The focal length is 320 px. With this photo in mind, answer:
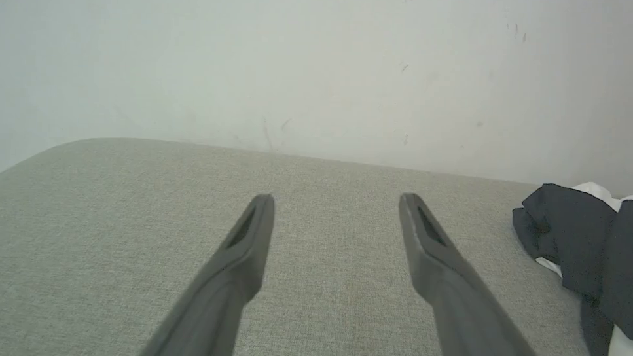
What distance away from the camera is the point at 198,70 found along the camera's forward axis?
561 mm

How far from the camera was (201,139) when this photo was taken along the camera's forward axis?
0.631 meters

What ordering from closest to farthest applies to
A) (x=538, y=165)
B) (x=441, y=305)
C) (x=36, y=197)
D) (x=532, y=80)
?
(x=441, y=305) < (x=36, y=197) < (x=532, y=80) < (x=538, y=165)

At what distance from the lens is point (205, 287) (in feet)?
0.240

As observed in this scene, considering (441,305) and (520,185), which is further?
(520,185)

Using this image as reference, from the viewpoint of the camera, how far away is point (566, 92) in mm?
506

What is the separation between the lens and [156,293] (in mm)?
246

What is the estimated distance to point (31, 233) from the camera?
29.8 centimetres

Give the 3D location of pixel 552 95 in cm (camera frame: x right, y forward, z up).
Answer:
(40.7, 51.1, 14.2)

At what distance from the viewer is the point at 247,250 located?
0.082 m

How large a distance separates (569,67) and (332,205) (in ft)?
1.563

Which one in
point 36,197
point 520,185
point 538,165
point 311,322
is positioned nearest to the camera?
point 311,322

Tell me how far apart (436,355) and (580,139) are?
56.7 cm

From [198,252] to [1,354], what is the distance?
0.419 feet

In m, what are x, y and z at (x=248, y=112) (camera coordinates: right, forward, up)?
(-0.124, 0.594, 0.119)

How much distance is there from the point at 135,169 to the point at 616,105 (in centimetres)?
76.3

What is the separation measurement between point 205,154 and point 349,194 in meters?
0.210

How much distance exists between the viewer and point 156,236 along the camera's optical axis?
295 millimetres

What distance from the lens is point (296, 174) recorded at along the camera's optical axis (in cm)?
40.4

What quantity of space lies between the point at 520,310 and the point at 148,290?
10.86 inches

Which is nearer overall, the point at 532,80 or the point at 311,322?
the point at 311,322

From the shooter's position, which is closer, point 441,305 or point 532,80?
point 441,305

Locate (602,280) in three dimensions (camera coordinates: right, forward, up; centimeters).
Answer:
(20.7, 21.5, -7.6)
